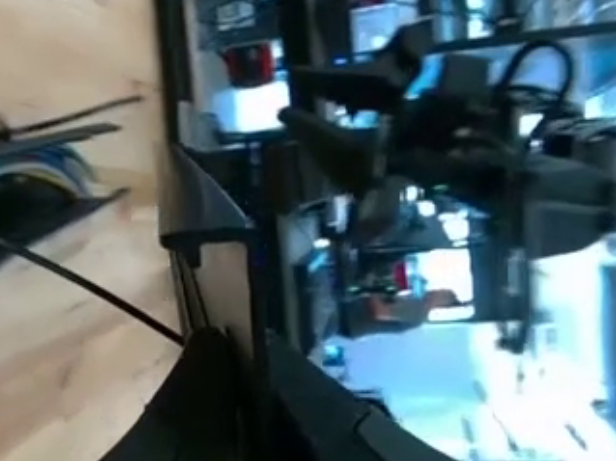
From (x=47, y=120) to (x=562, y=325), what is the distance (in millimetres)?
4438

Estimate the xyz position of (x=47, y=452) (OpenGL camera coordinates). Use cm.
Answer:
(-16.4, -14.1, -36.8)

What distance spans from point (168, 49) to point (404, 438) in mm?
679

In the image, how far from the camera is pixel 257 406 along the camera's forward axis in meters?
0.08

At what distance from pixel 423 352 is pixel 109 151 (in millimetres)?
3892

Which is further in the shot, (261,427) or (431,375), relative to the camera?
(431,375)

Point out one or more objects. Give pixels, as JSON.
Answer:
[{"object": "thin black zip tie", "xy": [93, 292]}]

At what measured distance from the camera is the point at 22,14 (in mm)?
385

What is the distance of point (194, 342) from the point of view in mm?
97

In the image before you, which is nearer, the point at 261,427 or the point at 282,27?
the point at 261,427

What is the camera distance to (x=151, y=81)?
0.65 meters

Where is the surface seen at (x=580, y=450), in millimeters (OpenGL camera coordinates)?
(1647, -1367, -4186)

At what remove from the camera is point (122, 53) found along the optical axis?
0.57 metres

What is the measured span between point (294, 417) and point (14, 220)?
0.32m

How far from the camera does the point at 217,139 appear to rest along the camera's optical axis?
0.81 metres

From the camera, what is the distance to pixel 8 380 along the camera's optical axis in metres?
0.33

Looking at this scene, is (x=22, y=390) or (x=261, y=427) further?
(x=22, y=390)

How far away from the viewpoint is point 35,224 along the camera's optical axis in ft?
1.22
